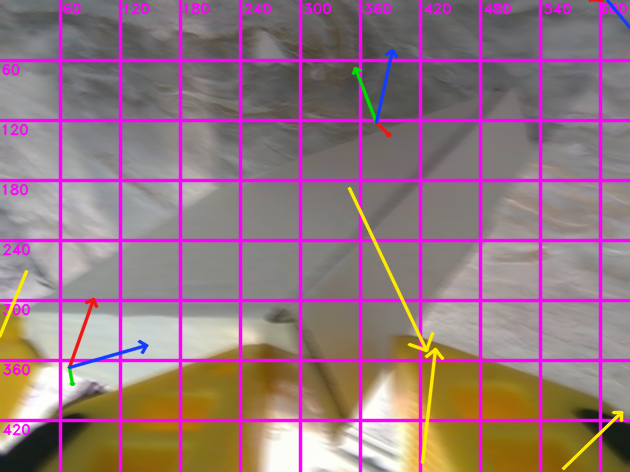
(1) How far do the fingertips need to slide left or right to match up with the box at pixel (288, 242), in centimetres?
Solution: left by 1.1
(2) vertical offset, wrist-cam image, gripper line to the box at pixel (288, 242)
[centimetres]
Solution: up by 0.7
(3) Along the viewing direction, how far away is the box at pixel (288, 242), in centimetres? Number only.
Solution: 12.0
